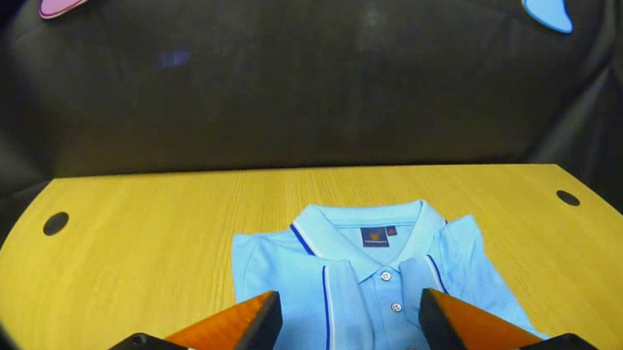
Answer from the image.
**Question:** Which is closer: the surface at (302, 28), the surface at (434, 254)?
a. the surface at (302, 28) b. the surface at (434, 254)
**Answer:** b

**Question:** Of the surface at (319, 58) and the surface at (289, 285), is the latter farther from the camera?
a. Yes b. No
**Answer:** b

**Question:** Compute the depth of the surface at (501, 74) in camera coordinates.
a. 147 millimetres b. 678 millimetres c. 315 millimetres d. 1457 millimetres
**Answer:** c

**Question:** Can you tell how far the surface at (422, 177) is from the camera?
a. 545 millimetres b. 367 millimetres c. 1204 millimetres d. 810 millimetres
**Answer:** b

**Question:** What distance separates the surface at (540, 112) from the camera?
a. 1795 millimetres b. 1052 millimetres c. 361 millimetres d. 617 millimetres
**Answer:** c

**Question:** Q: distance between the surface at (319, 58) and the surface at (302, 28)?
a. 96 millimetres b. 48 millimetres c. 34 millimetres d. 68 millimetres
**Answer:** b

